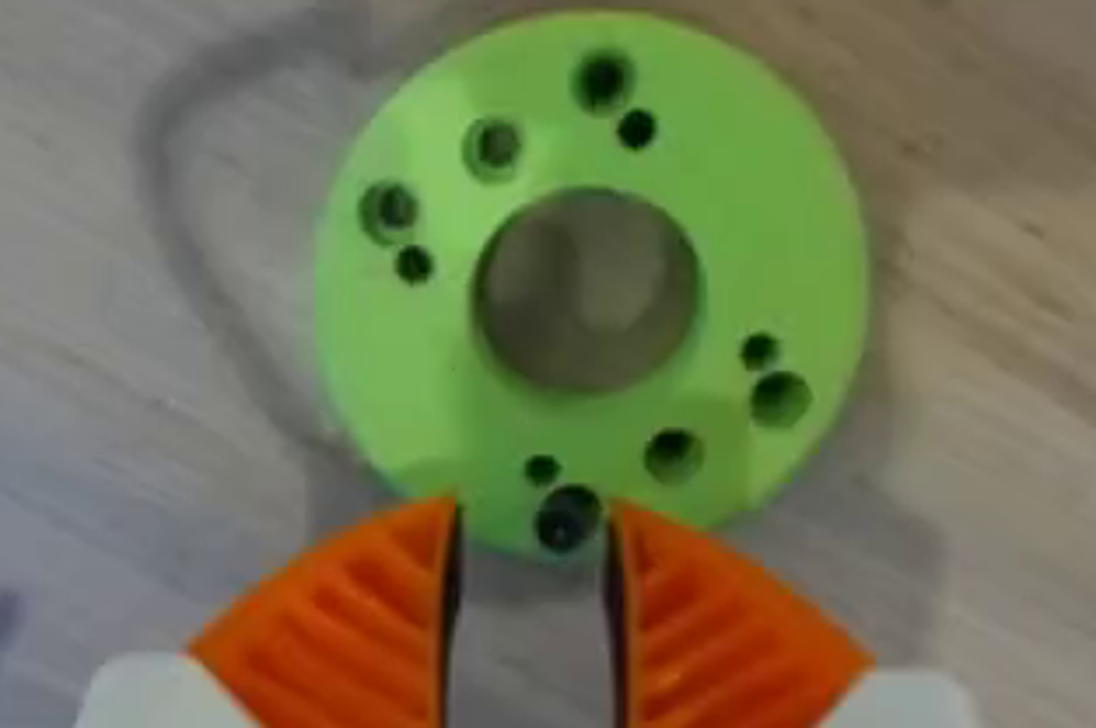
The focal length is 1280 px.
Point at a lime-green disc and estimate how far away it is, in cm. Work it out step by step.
Position in the image: (590, 124)
Opposite edges: (316, 281), (866, 281)
Span in the image = 866 - 316 = 550 px
True span: about 8.8 cm
Distance from the camera = focal length * true span / span in the image = 1280 * 8.8 / 550 = 20.5 cm
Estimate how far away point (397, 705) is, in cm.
14.7
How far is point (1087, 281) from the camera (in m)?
0.221
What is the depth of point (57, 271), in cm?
22.6
